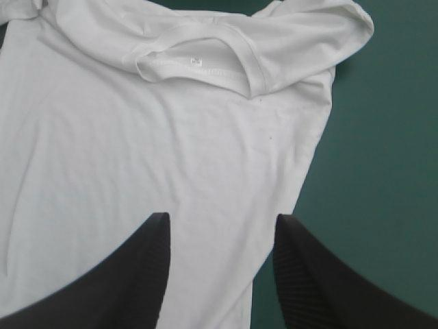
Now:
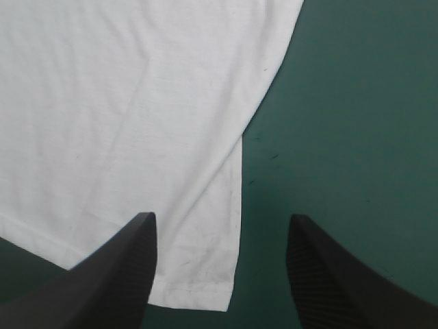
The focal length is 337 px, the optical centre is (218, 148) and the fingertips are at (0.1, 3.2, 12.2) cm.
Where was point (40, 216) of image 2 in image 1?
out of view
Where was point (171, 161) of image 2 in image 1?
[191, 297]
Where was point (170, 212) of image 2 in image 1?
out of view
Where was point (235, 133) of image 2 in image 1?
[246, 278]
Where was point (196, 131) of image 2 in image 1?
[214, 273]
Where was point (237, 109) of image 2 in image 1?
[249, 256]
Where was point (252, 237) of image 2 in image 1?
out of view
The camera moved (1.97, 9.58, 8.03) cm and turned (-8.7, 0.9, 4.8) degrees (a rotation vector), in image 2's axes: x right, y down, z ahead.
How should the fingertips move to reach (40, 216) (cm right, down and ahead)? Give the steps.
Match in image 1: out of view, so can't triangulate
Depth by eye: about 31.9 cm
Right of the camera: about -16.6 cm
Down from the camera: about 6.3 cm
Offset = (right, down, depth) - fingertips = (-16.6, 6.3, 31.9) - (0.1, 3.2, 12.2) = (-16.7, 3.1, 19.7) cm
Between the fingers? no
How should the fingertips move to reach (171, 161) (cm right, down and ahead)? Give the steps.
Match in image 1: (191, 297)
Lens distortion: small
With the camera's turn undone = (191, 297) rotated by (8.7, -0.9, -4.8) degrees = (197, 241)
Disparity in y = 241 - 161 = 80 px
Pixels from centre = 241 - 148 = 93 px
Depth = (focal length * move down - pixels from centre * move ahead) / disparity = (337 * 9.58 - 93 * 8.03) / 80 = (3228.46 - 746.79) / 80 = 2481.67 / 80 = 31.0 cm
Right of the camera = (x - centre x) * depth / focal length = (171 - 218) * 31.0 / 337 = -4.3 cm
Down from the camera = (y - centre y) * depth / focal length = (161 - 148) * 31.0 / 337 = 1.2 cm
Offset = (right, down, depth) - fingertips = (-4.3, 1.2, 31.0) - (0.1, 3.2, 12.2) = (-4.4, -2.0, 18.8) cm
Between the fingers? no
